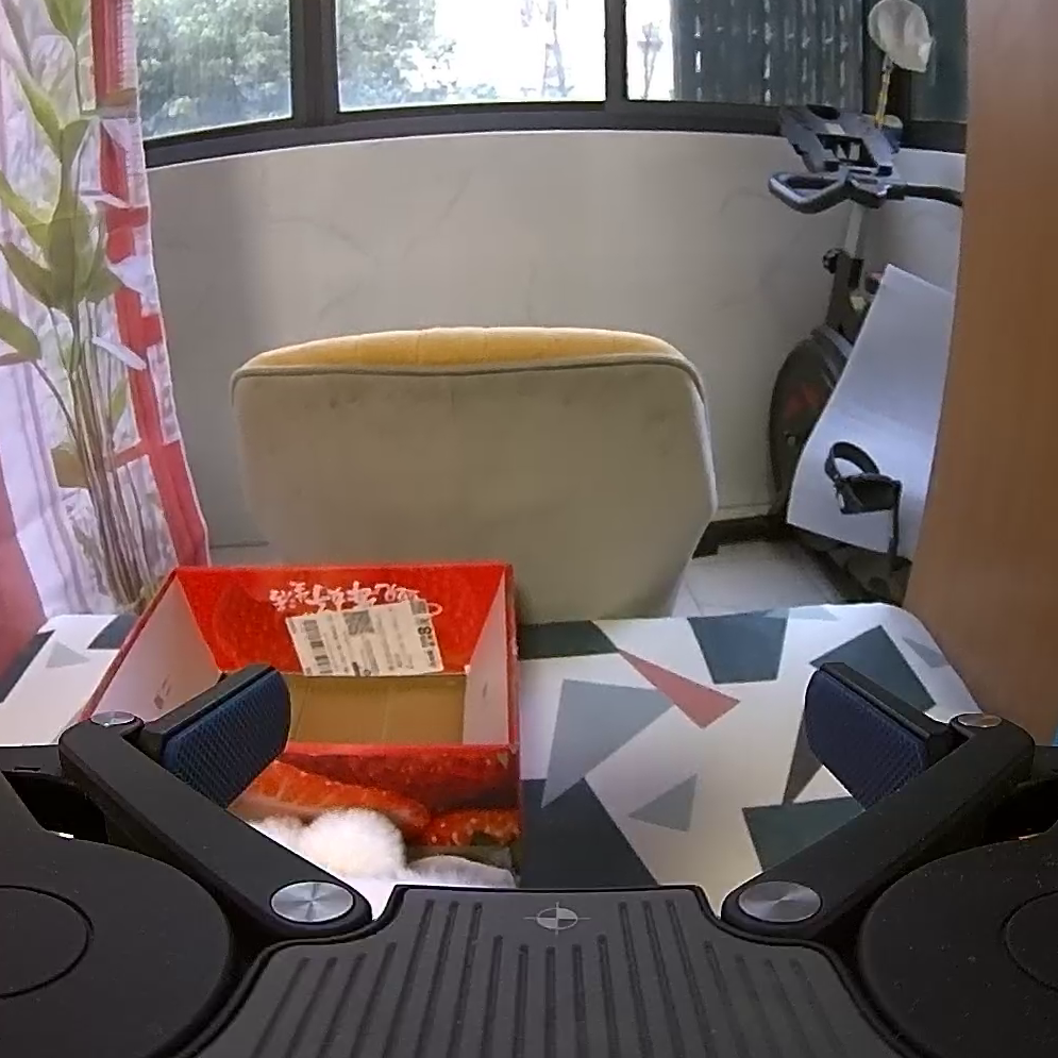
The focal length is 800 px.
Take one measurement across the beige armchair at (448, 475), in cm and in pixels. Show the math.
Actual span ≈ 45.1 cm
Edge pixels: (244, 475), (714, 475)
Apparent span = 714 - 244 = 470 px
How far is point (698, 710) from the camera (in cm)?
67.2
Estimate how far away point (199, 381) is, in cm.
183.3
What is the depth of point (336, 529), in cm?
72.9
